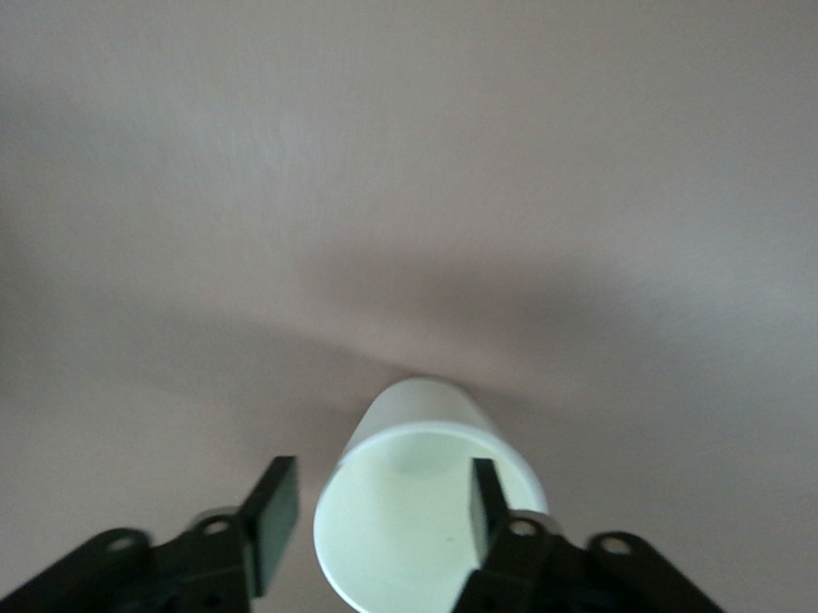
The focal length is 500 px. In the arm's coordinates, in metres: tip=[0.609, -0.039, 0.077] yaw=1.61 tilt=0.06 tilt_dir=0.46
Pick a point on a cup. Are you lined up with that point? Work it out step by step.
Cup: pixel (396, 552)
Spot straight below the gripper: (388, 415)
Error right in the picture ≈ 0.004 m
Error up in the picture ≈ -0.034 m
Picture right, in the arm's axes = (cos(yaw), sin(yaw)) = (cos(1.61), sin(1.61)) = (-0.039, 0.999)
Picture up, in the arm's axes = (-sin(yaw), cos(yaw)) = (-0.999, -0.039)
Move = error right × picture right + error up × picture up = 0.004 × (-0.039, 0.999) + (-0.034) × (-0.999, -0.039) = (0.034, 0.005) m
Target = tip + move = (0.609, -0.039) + (0.034, 0.005) = (0.643, -0.034) m
Length of the move = √(0.034² + 0.005²) = 0.034 m
Lined up (within 0.02 m)? 0.034 ≥ 0.02, so no
